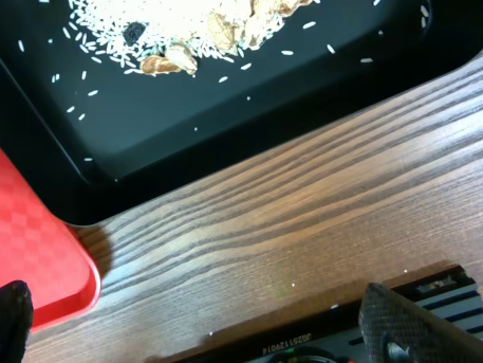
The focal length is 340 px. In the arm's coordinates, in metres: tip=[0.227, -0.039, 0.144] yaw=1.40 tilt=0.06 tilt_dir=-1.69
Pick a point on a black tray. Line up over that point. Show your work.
Black tray: at (171, 126)
Spot straight below the gripper: (210, 130)
Error right in the picture ≈ -0.027 m
Error up in the picture ≈ 0.002 m
Picture right, in the arm's axes = (cos(yaw), sin(yaw)) = (cos(1.40), sin(1.40)) = (0.170, 0.985)
Picture up, in the arm's axes = (-sin(yaw), cos(yaw)) = (-0.985, 0.170)
Move = error right · picture right + error up · picture up = -0.027 · (0.170, 0.985) + 0.002 · (-0.985, 0.170) = (-0.007, -0.026) m
Goal = tip + move = (0.227, -0.039) + (-0.007, -0.026) = (0.220, -0.065) m
Distance to move = √((-0.007)² + (-0.026)²) = 0.027 m
Already lined up (within 0.02 m)? 0.027 ≥ 0.02, so no
